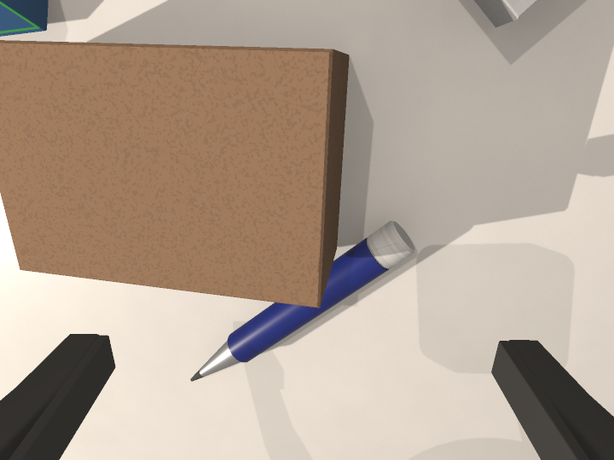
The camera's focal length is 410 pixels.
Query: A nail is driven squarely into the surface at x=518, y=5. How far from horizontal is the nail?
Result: 90°.
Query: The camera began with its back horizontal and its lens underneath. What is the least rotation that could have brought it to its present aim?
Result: 24°.
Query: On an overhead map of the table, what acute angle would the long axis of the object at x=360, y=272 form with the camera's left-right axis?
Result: 41°.
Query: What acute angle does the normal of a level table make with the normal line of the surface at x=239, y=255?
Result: 0°.
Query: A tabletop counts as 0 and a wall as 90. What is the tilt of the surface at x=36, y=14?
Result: 90°.
